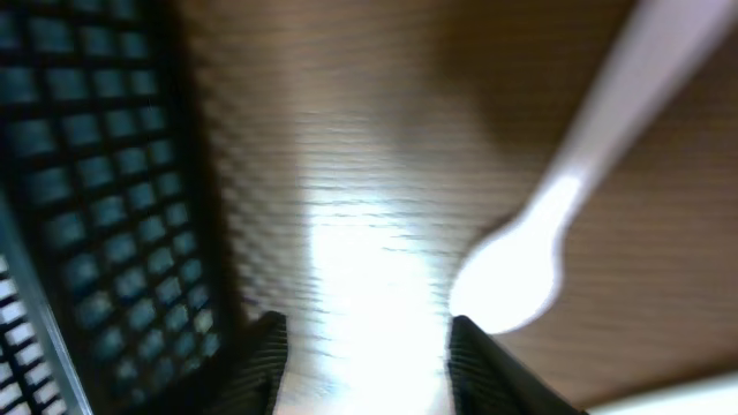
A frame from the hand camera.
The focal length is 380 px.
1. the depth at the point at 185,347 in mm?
About 150 mm
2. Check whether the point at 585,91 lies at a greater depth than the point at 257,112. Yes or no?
No
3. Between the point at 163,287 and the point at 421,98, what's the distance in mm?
About 119 mm
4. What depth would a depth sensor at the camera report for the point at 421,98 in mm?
About 137 mm
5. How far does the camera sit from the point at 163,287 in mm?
About 138 mm
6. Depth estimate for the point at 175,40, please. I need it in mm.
About 147 mm
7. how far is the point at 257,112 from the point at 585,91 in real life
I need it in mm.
About 121 mm
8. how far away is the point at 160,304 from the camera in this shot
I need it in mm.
About 137 mm
